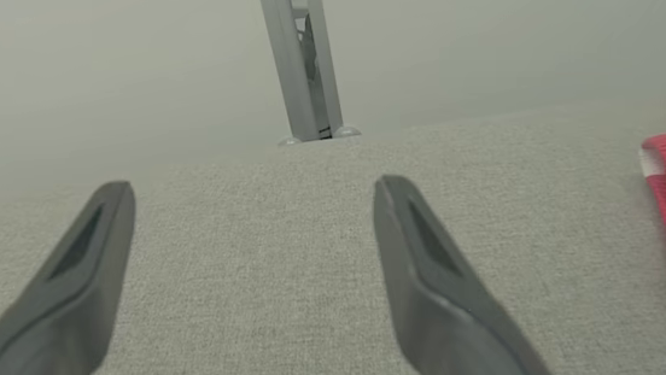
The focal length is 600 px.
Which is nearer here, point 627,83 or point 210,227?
point 210,227

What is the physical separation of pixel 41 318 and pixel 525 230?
26.4cm

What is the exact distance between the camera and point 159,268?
33.1 centimetres

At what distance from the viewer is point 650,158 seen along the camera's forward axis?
346 mm

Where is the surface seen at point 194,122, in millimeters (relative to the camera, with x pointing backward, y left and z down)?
(-766, 180, -86)

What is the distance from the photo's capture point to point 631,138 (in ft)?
1.210

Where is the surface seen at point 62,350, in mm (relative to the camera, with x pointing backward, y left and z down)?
(-84, 39, 24)

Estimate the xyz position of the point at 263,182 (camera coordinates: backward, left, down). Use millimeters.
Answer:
(-406, 47, -3)

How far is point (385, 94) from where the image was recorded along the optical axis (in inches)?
29.61

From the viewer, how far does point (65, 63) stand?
72.8cm

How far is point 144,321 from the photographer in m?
0.292

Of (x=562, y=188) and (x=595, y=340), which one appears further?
(x=562, y=188)

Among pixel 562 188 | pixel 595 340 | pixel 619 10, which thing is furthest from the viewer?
pixel 619 10

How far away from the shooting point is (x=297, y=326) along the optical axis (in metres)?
0.274

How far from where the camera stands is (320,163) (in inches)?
16.29

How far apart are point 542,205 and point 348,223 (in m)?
0.100

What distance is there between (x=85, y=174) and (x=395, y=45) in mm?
457

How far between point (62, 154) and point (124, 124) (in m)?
0.110

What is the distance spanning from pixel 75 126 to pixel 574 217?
66.1 centimetres

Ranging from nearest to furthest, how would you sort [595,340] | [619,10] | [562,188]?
1. [595,340]
2. [562,188]
3. [619,10]

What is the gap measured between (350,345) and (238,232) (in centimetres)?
11.8

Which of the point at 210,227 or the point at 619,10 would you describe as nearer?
the point at 210,227

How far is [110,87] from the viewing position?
2.441ft
